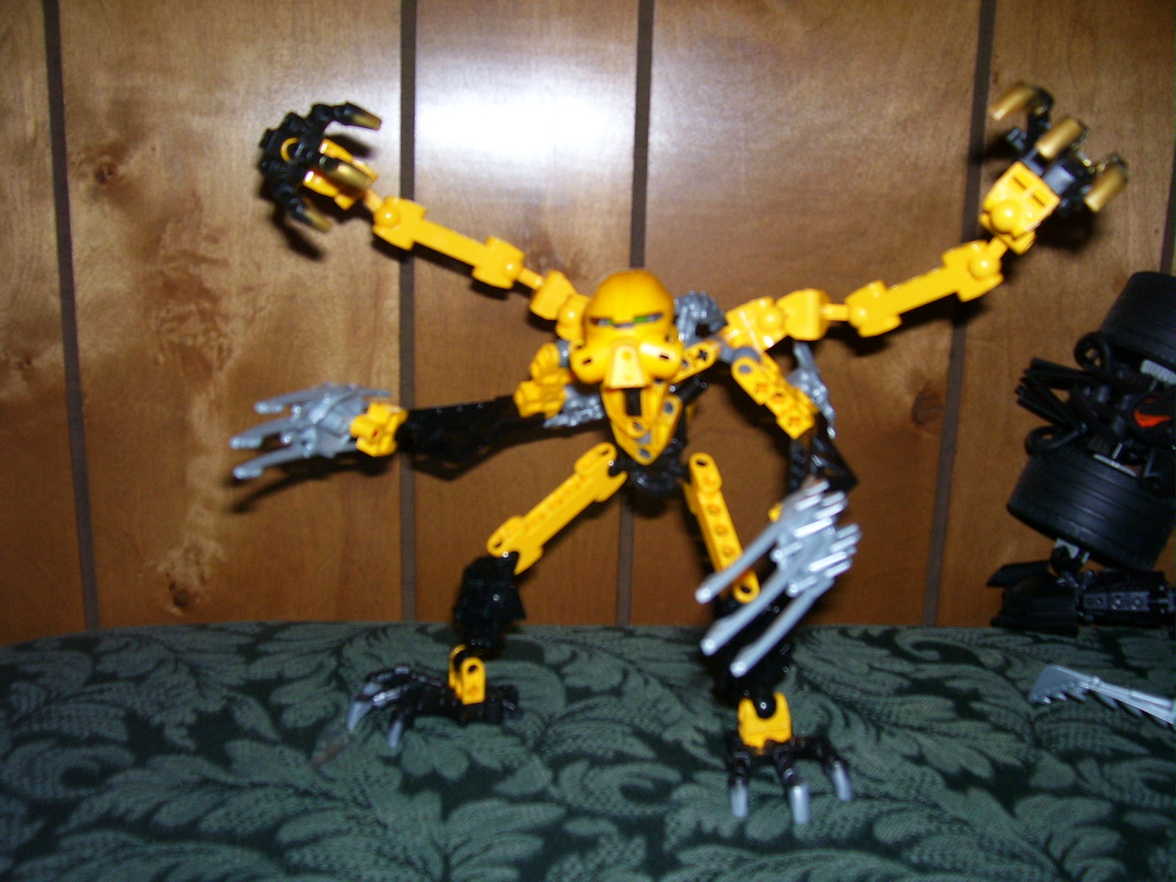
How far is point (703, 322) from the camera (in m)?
0.393
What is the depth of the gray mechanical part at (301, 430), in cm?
38.7
